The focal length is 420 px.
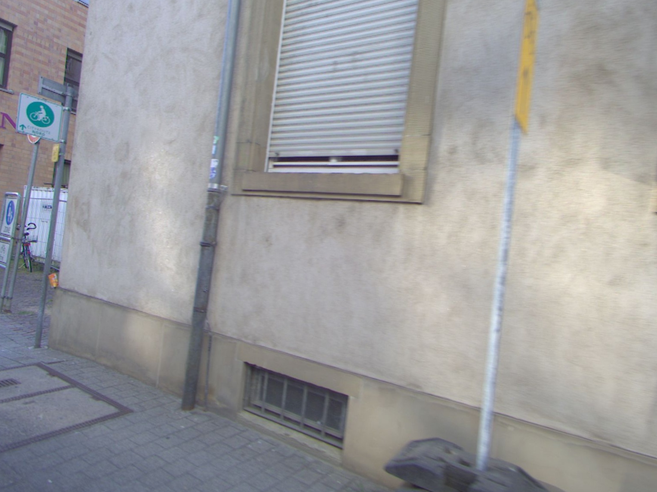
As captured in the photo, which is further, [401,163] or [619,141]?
[401,163]

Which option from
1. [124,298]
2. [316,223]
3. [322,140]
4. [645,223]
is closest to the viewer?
[645,223]

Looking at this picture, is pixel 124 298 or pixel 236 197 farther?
pixel 124 298

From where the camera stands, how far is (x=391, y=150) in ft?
10.1

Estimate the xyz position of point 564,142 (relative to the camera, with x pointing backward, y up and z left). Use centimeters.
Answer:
(-232, 54, -129)

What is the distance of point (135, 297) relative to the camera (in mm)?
4236

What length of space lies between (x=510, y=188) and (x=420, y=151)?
1.95ft

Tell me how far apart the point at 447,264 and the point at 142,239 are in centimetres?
306

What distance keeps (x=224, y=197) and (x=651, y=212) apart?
2947 millimetres

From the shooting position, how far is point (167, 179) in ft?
13.4

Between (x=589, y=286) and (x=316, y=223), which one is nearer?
(x=589, y=286)

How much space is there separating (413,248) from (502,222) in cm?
56

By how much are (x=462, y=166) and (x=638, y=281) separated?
110 centimetres

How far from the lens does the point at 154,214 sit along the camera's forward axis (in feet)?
13.7

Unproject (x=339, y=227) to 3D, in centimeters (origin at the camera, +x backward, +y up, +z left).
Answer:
(-302, 13, -7)

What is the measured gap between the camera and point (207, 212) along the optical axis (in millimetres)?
3548

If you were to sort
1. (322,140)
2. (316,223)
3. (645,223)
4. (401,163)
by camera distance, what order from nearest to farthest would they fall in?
(645,223)
(401,163)
(316,223)
(322,140)

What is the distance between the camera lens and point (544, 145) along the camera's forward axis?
238cm

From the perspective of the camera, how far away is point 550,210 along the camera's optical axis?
2.35 metres

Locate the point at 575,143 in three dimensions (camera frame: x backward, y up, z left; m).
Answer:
(-2.30, 0.53, -1.34)

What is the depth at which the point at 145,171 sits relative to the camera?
14.0 ft

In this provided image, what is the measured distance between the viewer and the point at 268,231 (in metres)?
3.38

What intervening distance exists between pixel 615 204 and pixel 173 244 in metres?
3.44
